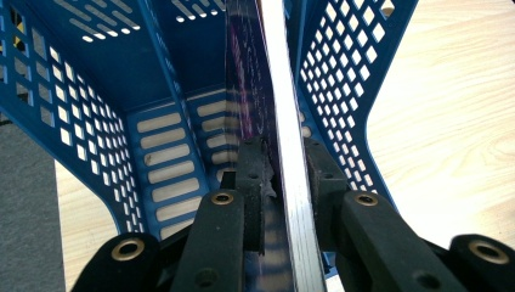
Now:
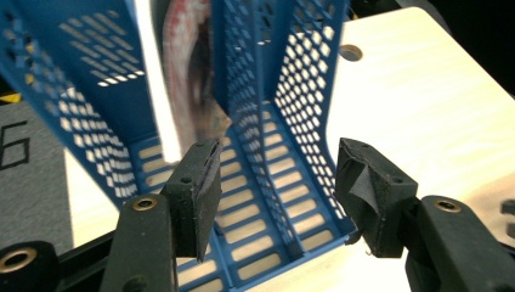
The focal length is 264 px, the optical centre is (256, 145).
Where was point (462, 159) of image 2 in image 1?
[512, 157]
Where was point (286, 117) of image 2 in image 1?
[311, 93]
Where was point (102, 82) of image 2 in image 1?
[88, 36]
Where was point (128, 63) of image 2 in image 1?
[118, 12]
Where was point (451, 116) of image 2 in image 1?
[504, 104]
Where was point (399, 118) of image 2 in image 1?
[441, 103]
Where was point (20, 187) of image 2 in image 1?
[17, 146]
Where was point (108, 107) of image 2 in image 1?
[96, 69]
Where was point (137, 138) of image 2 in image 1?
[135, 107]
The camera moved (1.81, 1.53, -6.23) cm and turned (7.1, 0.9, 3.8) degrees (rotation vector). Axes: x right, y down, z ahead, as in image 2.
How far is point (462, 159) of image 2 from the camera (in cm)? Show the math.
Same point in image 1: (512, 157)
Lens distortion: small
Without the rotation = (512, 157) rotated by (-7.1, -0.9, -3.8) degrees = (508, 173)
Shift in x = 508 − 462 = 46 px
Pixels from centre = 508 − 256 = 252 px
Depth = (focal length × move right − pixels from centre × move ahead) / shift = (264 × 1.81 − 252 × (-6.23)) / 46 = (477.84 − (-1569.96)) / 46 = 2047.8 / 46 = 44.5 cm
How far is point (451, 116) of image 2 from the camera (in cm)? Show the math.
Same point in image 1: (504, 104)
Lens distortion: small
Without the rotation = (504, 104) rotated by (-7.1, -0.9, -3.8) degrees = (491, 122)
Shift in x = 491 − 451 = 40 px
Pixels from centre = 491 − 256 = 235 px
Depth = (focal length × move right − pixels from centre × move ahead) / shift = (264 × 1.81 − 235 × (-6.23)) / 40 = (477.84 − (-1464.05)) / 40 = 1941.89 / 40 = 48.5 cm
